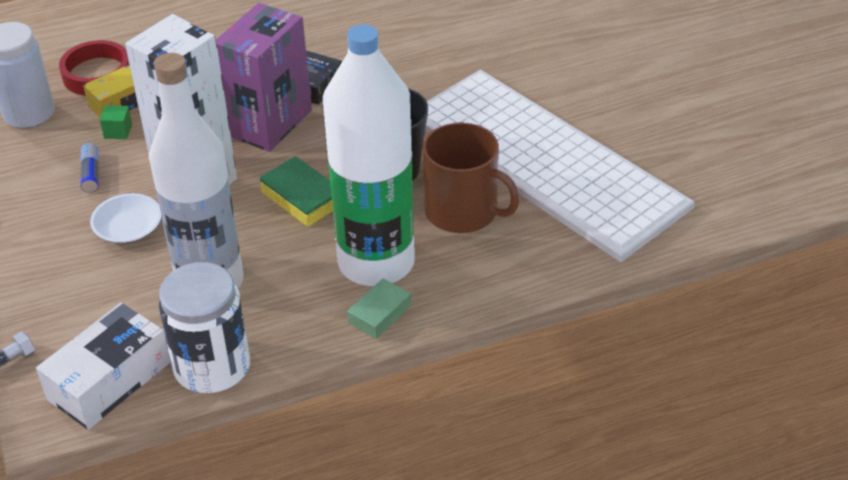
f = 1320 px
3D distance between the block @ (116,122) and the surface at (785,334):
5 feet
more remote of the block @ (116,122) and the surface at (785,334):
the surface at (785,334)
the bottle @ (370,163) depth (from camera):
4 feet
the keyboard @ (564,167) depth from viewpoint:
5 feet
